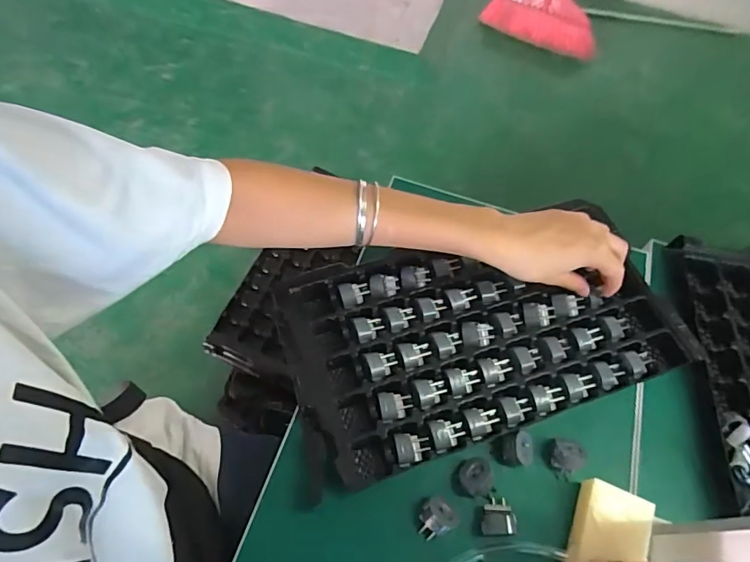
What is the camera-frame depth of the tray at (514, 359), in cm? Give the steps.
Opposite edges: (296, 397), (674, 310)
True size across the line of sight ≈ 36.9 cm
Size in pixels = sqrt((674 - 296)^2 + (397 - 310)^2) = 388 px
Focal length ≈ 500 px
Distance = focal length * true size / size in pixels = 500 * 36.9 / 388 = 47.6 cm
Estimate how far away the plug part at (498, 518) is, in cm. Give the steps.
Opposite edges: (494, 496), (494, 536)
True size across the line of sight ≈ 3.3 cm
Size in pixels = 536 - 496 = 40 px
Distance = focal length * true size / size in pixels = 500 * 3.3 / 40 = 41.2 cm
